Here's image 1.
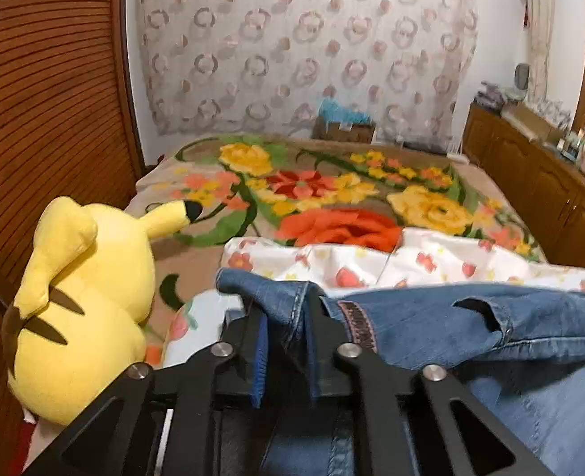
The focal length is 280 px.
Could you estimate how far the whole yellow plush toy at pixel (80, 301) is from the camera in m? About 0.286 m.
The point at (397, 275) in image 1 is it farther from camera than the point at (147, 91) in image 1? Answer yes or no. no
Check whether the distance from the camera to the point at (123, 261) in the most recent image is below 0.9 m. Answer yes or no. yes
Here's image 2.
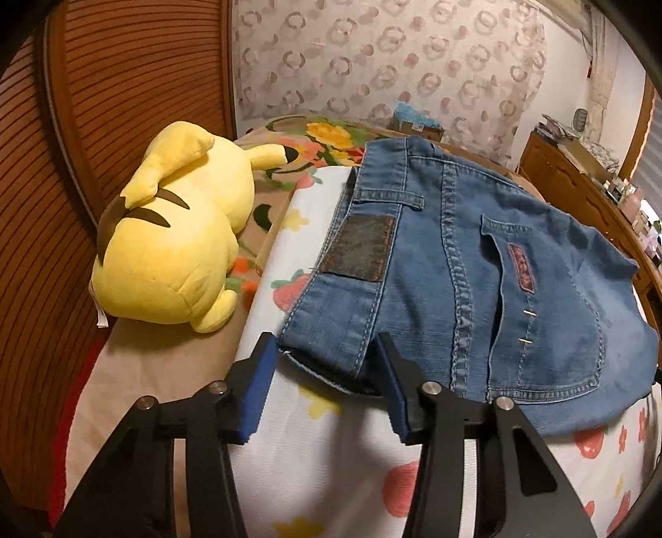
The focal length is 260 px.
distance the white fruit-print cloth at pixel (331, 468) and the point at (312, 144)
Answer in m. Roughly 0.939 m.
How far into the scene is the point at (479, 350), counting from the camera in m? It's roughly 0.123 m from the lens.
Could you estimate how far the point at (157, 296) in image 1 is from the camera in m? It's about 0.459 m away.
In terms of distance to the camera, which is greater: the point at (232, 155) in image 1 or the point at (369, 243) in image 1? The point at (232, 155) in image 1 is the farther one.
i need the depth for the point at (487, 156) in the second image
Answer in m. That's 1.541 m.
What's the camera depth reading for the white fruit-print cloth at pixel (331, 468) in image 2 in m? The white fruit-print cloth at pixel (331, 468) in image 2 sits about 0.097 m away.
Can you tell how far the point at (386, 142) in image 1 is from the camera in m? 1.752 m from the camera.
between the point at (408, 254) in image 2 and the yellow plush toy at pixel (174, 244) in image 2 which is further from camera The yellow plush toy at pixel (174, 244) in image 2 is the farther one.
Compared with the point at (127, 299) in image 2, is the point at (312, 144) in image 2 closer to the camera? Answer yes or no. no
